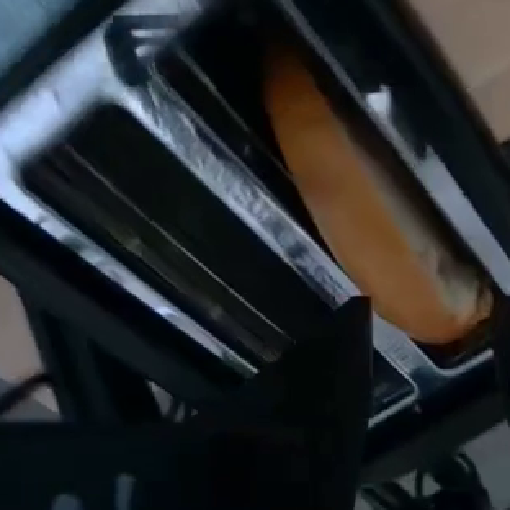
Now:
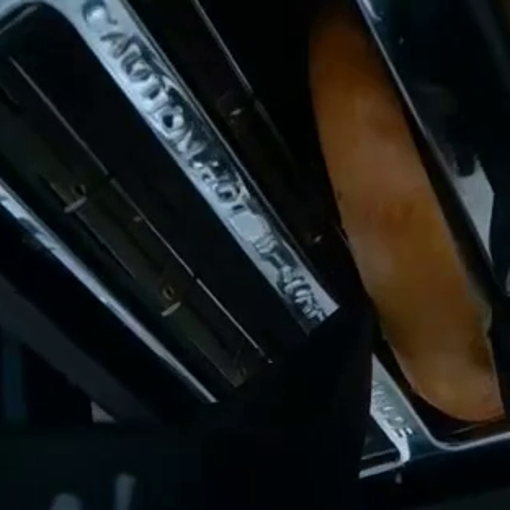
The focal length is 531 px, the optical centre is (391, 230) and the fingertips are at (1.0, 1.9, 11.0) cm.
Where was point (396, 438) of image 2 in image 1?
[408, 374]
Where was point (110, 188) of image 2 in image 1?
[151, 228]
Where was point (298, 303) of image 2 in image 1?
[324, 287]
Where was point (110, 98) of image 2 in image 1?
[156, 155]
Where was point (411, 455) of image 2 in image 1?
[421, 387]
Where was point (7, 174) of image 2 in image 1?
[81, 227]
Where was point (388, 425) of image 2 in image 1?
[400, 364]
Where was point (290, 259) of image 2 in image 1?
[308, 251]
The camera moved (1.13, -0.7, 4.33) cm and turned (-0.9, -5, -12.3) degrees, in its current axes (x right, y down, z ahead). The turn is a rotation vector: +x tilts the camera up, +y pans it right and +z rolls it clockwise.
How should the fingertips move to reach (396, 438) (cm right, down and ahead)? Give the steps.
Same point in image 1: (408, 374)
Lens distortion: small
Without the rotation = (408, 374) rotated by (0.9, 5, 12.3) degrees = (424, 371)
Parallax in y = 371 - 438 = -67 px
Pixels from centre = 371 - 230 = 141 px
Depth = (focal length · move down - pixels from centre · move ahead) / parallax = (531 · (-0.7) - 141 · 4.33) / (-67) = (-371.7 - 610.53) / (-67) = -982.23 / (-67) = 14.7 cm
Right of the camera = (x - centre x) · depth / focal length = (396 - 391) · 14.7 / 531 = 0.1 cm
Down from the camera = (y - centre y) · depth / focal length = (438 - 230) · 14.7 / 531 = 5.8 cm
From the fingertips = (right, down, depth) - fingertips = (0.1, 5.8, 14.7) - (1.0, 1.9, 11.0) = (-0.9, 3.9, 3.7) cm
Would closing now pinch that exact spot? no
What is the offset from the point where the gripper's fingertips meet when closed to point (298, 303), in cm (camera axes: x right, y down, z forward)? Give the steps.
Same point in image 1: (324, 287)
Lens distortion: small
Without the rotation = (324, 287) rotated by (0.9, 5, 12.3) degrees = (361, 268)
Parallax in x = 361 - 298 = 63 px
Pixels from centre = 361 - 391 = -30 px
Depth = (focal length · move right - pixels from centre · move ahead) / parallax = (531 · 1.13 - (-30) · 4.33) / 63 = (600.03 - (-129.9)) / 63 = 729.93 / 63 = 11.6 cm
Right of the camera = (x - centre x) · depth / focal length = (298 - 391) · 11.6 / 531 = -2.0 cm
Down from the camera = (y - centre y) · depth / focal length = (303 - 230) · 11.6 / 531 = 1.6 cm
From the fingertips = (right, down, depth) - fingertips = (-2.0, 1.6, 11.6) - (1.0, 1.9, 11.0) = (-3.0, -0.3, 0.6) cm
Would closing now pinch that exact spot? maybe
